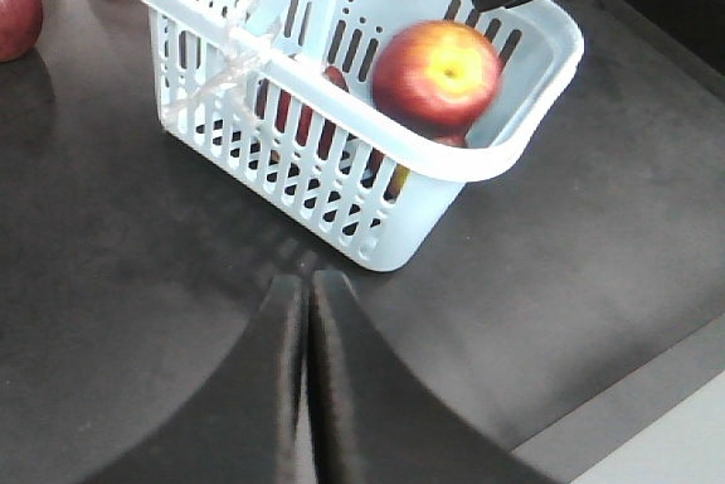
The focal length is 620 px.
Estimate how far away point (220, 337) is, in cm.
39.2
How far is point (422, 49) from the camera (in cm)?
40.3
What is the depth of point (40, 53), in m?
0.532
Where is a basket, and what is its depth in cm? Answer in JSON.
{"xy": [324, 160], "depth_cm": 42.1}
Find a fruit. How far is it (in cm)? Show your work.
Position in the image: (438, 69)
Opposite edges: (388, 44), (484, 108)
Size in pixels = √((484 − 388)² + (108 − 44)²) = 115 px
Real size ≈ 7.7 cm
Depth = focal length × real size / size in pixels = 620 × 7.7 / 115 = 41.5 cm
